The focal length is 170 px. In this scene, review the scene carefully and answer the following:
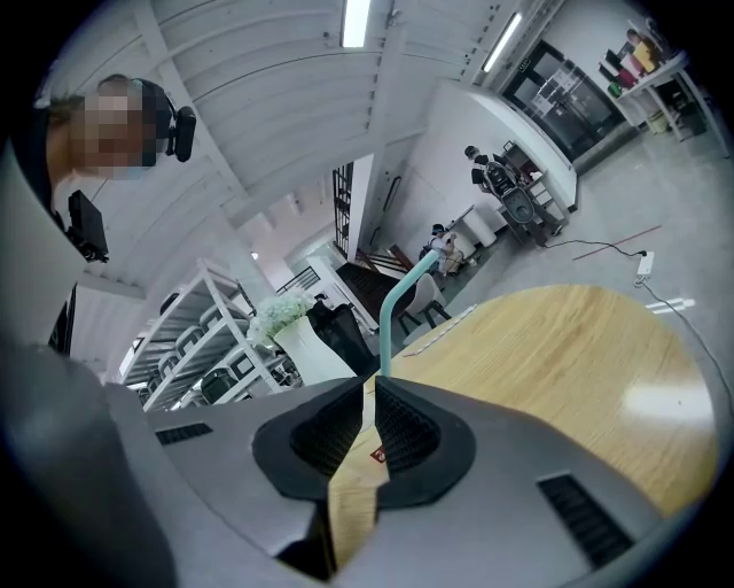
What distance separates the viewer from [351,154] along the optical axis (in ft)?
7.00

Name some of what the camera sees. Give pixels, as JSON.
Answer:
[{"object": "straw", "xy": [385, 326]}]

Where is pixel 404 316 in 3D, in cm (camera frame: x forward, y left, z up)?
(162.3, -34.1, -22.9)

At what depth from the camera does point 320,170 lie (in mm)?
2037

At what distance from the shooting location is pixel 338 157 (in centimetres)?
205.5

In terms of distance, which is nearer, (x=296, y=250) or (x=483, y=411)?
(x=483, y=411)

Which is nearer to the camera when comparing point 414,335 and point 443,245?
point 414,335

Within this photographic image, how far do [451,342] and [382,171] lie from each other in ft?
13.39

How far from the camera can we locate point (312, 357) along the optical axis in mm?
296

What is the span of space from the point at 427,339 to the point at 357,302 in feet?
11.27

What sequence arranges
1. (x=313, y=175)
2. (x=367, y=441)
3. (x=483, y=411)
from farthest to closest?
(x=313, y=175)
(x=367, y=441)
(x=483, y=411)

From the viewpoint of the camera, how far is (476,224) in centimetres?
271.2

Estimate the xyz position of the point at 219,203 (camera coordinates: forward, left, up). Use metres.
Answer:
(1.590, 1.821, 1.084)

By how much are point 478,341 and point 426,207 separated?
170.65 inches

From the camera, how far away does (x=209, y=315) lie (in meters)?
1.14

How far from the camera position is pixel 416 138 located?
9.132 feet

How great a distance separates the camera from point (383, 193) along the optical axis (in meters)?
4.23

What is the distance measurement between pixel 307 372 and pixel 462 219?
11.686 ft
